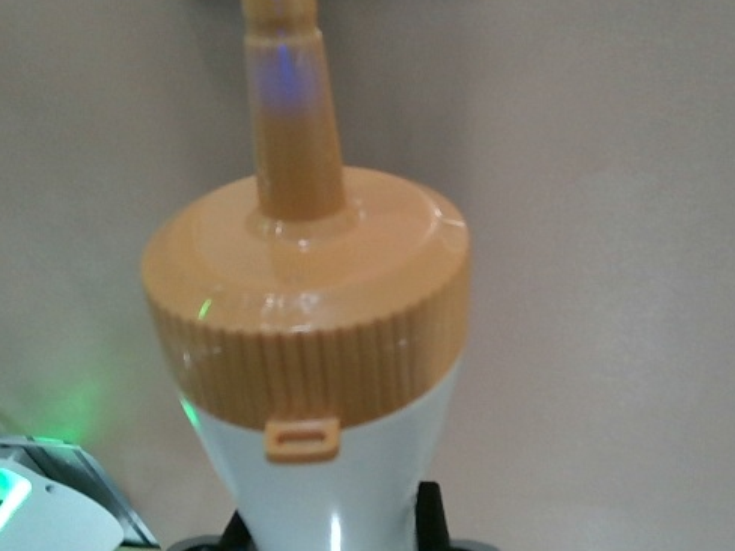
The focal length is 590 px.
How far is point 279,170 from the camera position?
0.367ft

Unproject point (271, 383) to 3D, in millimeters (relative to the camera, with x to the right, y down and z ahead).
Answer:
(-13, 15, 81)

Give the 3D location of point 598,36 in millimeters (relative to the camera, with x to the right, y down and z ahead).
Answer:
(89, -92, 225)

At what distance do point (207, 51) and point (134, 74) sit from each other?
1.56 inches

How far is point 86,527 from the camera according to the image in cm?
54.5

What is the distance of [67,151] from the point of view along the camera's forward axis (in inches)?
12.15

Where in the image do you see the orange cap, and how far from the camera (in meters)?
(308, 313), 0.080 meters

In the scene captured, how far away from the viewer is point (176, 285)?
8.7cm

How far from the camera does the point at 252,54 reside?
0.220 metres

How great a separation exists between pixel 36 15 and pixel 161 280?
0.786 ft

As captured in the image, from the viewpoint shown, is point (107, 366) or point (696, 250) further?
point (107, 366)

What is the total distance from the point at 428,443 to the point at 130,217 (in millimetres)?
204

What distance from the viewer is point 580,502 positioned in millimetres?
421

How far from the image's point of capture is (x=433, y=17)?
0.765 feet

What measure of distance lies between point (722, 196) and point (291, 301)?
0.802ft

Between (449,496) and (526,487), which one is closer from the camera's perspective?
(526,487)

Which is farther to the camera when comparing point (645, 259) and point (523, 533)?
point (523, 533)

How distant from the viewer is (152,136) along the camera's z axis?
0.962 feet
